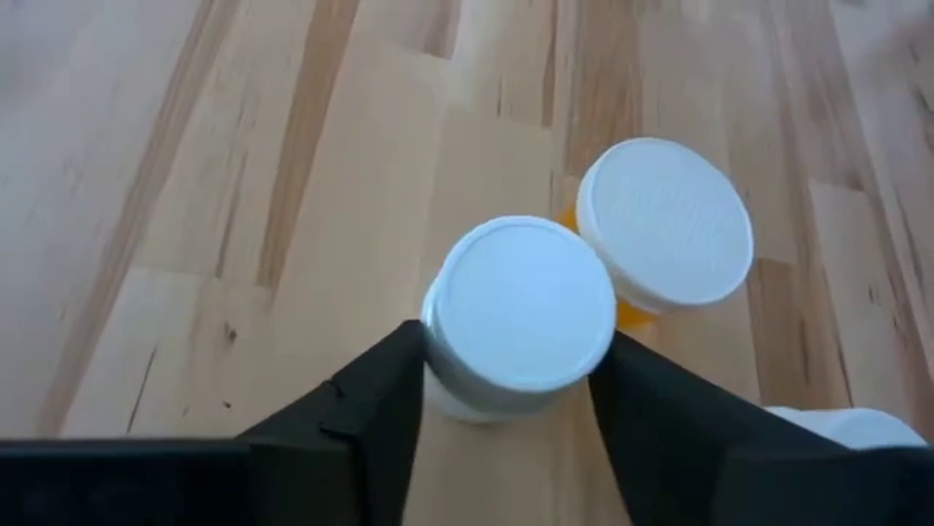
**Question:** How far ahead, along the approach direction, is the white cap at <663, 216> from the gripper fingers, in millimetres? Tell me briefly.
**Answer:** Approx. 13 millimeters.

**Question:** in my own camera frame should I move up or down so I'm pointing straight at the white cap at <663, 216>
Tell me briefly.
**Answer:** It has to go up to point at the white cap at <663, 216>.

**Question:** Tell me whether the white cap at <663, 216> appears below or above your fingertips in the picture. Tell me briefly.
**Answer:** In the picture, the white cap at <663, 216> is above the fingertips.

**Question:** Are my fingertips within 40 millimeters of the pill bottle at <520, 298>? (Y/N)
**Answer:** Y.

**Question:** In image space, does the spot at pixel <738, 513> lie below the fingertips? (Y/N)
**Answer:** Y.

